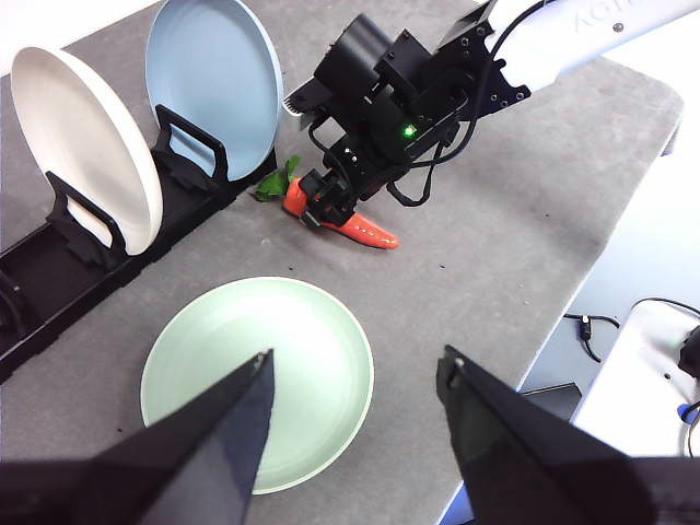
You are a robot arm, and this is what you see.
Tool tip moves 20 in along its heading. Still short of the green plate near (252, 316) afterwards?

No

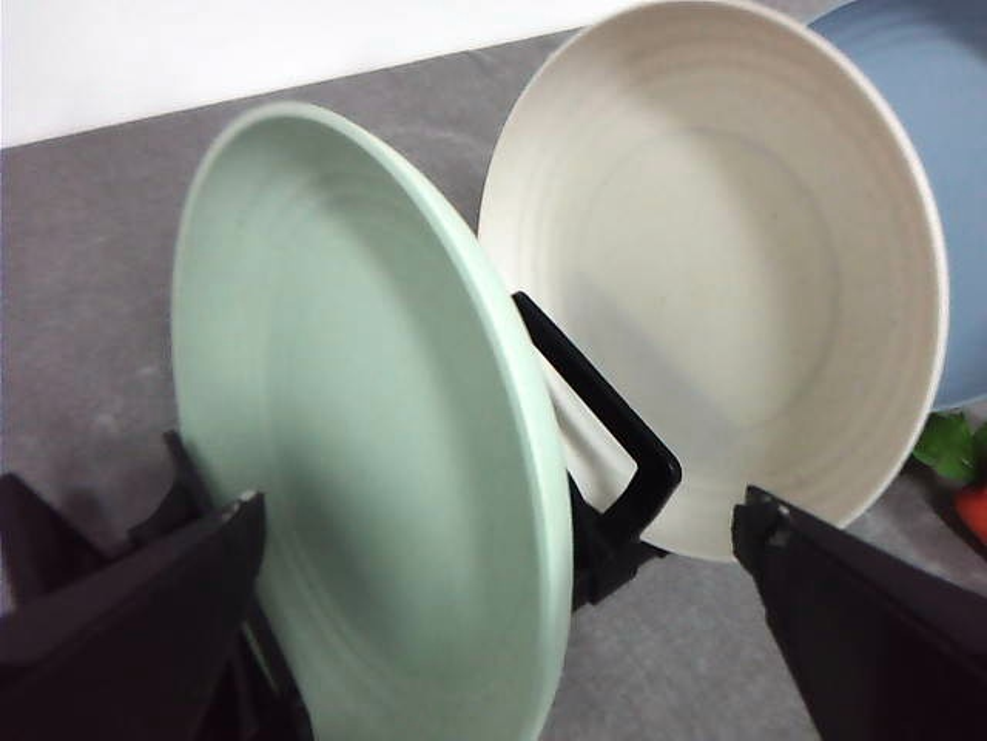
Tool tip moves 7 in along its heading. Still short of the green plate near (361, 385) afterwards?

No

